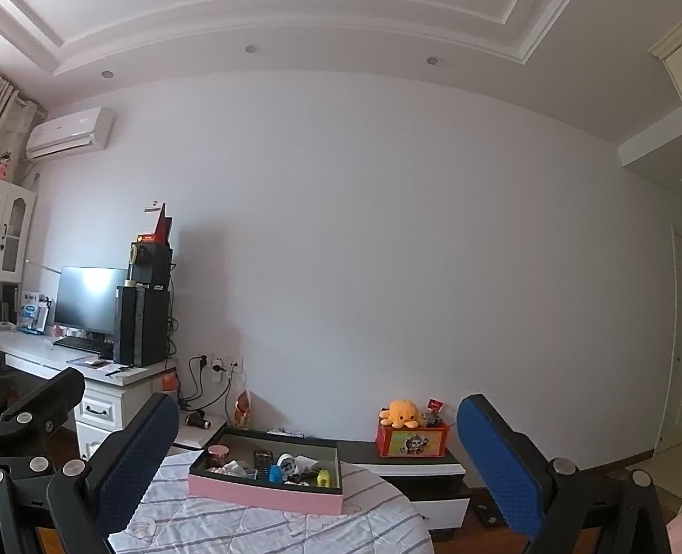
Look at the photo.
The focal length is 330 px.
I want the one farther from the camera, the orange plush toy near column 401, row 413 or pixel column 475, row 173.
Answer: Pixel column 475, row 173 is deeper.
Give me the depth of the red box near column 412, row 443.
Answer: Maybe 139.9 cm.
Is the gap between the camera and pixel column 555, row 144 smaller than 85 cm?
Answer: nope
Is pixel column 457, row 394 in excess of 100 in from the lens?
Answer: nope
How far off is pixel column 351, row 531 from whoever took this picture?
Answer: Depth: 42.3 cm.
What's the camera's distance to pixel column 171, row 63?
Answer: Somewhere near 167.1 cm.
